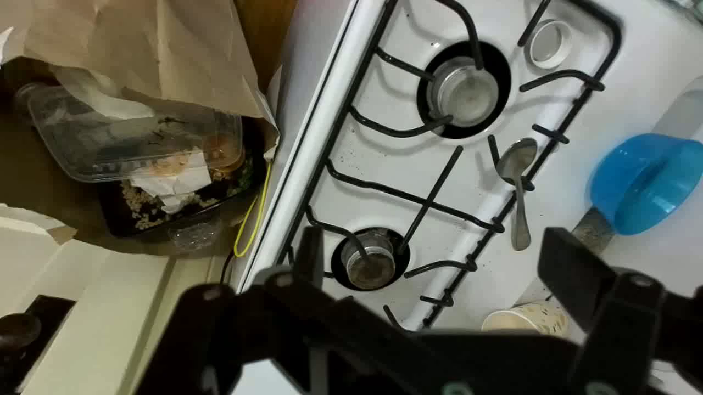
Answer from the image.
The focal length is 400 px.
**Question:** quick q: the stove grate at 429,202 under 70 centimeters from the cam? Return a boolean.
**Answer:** True

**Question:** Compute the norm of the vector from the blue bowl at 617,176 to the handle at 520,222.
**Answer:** 10.9 centimeters.

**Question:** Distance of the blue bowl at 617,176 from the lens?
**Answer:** 42.3 centimeters.

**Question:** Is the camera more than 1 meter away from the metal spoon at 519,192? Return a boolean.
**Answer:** False

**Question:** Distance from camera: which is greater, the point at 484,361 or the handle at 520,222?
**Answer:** The handle at 520,222.

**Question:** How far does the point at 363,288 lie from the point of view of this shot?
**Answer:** 51.0 centimeters.

